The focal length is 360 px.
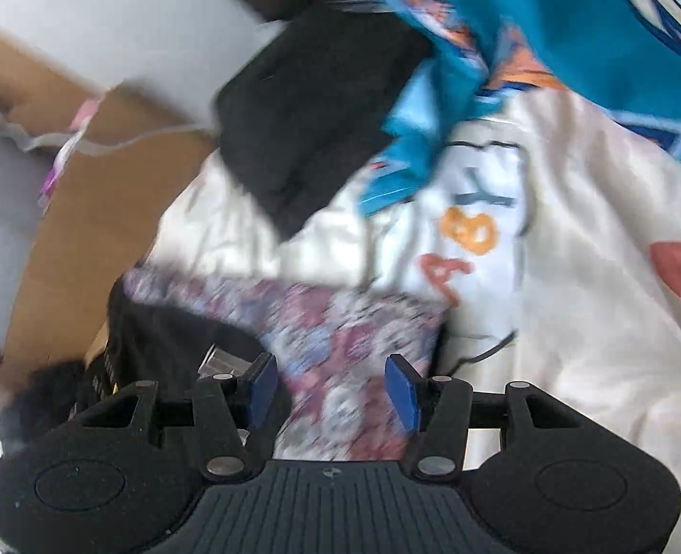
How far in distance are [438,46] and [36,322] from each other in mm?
906

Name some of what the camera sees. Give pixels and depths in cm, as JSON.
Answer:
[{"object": "bear print cloth", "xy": [338, 317], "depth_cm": 25.1}, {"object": "white printed cloth", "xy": [579, 240], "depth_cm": 17.5}, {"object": "teal jersey", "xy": [531, 22], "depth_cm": 14.1}, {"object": "black garment", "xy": [169, 336], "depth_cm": 39.0}]

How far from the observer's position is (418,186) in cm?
25.4

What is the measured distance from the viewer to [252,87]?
38.4cm

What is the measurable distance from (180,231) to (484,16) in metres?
0.455

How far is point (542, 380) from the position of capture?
170 mm

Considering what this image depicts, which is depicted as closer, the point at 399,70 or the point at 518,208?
the point at 518,208

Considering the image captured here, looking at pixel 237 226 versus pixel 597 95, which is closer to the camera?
pixel 597 95

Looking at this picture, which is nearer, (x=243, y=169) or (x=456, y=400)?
(x=456, y=400)

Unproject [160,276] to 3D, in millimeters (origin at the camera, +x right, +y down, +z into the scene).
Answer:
(-228, -1, 416)

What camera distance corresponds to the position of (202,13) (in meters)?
0.400

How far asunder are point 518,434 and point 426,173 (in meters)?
0.219

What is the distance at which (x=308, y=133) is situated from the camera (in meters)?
0.316

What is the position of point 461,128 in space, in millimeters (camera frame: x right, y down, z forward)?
(97, -118, 257)

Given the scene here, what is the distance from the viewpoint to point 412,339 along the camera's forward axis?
0.708 ft

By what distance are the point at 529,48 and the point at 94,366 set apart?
68.6 centimetres

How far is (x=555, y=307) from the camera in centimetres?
17.6

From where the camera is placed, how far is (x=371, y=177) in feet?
0.937
